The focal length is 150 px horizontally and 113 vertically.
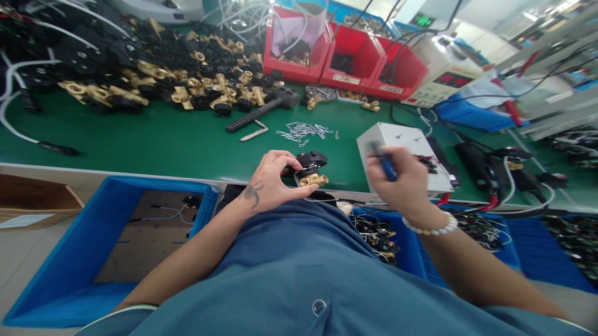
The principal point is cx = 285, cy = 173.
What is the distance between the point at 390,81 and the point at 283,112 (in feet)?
1.423

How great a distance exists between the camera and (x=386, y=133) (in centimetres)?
31.2

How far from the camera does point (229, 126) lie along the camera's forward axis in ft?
0.990

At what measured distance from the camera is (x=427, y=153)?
0.308 metres

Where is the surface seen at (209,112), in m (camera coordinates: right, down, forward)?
(-0.167, -0.179, 0.326)

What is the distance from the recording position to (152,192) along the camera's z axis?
831 mm

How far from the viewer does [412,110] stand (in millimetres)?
517

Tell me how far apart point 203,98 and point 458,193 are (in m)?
0.765

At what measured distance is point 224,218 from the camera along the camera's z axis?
0.197 metres

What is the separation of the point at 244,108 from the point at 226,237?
35.0 centimetres

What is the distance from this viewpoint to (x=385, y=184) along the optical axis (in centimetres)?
18.7

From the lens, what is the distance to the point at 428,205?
0.608 feet

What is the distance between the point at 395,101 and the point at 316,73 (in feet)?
1.068

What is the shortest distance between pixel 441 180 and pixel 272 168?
324mm

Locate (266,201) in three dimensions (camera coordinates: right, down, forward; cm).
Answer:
(-2.4, 4.9, 19.8)

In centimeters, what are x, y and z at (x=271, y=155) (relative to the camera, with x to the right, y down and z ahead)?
(-2.1, -3.7, 22.7)

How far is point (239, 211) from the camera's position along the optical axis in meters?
0.196
